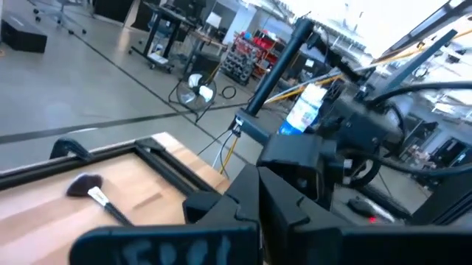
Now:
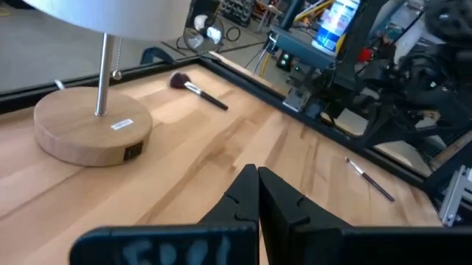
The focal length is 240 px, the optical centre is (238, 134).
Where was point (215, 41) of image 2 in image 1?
[206, 99]
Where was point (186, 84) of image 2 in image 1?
[91, 191]
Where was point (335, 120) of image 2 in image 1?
hidden
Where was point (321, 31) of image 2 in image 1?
[285, 124]
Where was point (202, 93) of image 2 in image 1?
[108, 205]
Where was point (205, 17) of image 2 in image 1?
[200, 76]
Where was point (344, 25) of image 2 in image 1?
[307, 122]
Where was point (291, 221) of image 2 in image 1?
on the gripper
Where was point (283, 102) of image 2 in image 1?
hidden
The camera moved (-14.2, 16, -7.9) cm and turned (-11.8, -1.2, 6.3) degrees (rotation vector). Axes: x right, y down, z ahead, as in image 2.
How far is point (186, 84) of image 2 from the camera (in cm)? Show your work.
In image 1: (91, 191)
Lens distortion: small
Corrected for the turn = (91, 191) rotated by (11.8, 1.2, -6.3) degrees = (107, 155)
Parallax in x = 107 − 186 = -79 px
Pixels from centre = 107 − 238 = -131 px
Depth = (focal length × move right − pixels from centre × move ahead) / parallax = (240 × (-14.2) − (-131) × (-7.9)) / (-79) = (-3408 − 1034.9) / (-79) = -4442.9 / (-79) = 56.2 cm
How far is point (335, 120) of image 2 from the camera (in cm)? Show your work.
In image 1: hidden, so can't triangulate
Depth by eye ≈ 73.4 cm
